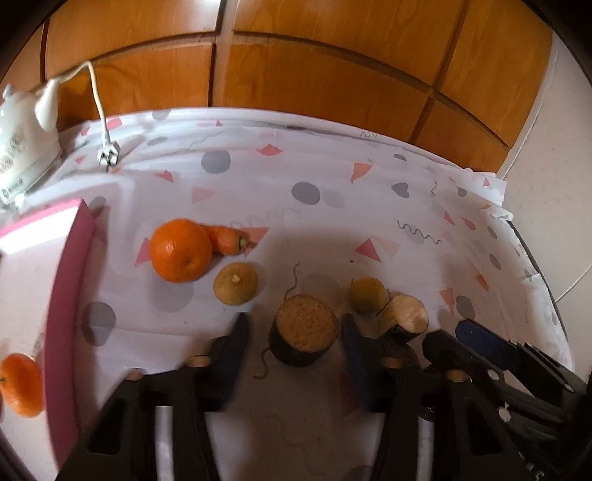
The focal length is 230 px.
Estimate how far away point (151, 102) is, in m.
0.25
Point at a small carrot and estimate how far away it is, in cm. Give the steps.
Location: (229, 241)
Opposite edges: (224, 255), (226, 226)
Size in pixels = sqrt((226 - 224)^2 + (255 - 226)^2) = 29 px
Real size: about 2.0 cm
Depth = focal length * real size / size in pixels = 230 * 2.0 / 29 = 15.9 cm
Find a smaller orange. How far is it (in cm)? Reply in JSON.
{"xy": [180, 244], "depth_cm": 11.7}
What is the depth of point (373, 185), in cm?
25.7
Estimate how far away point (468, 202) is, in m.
0.30
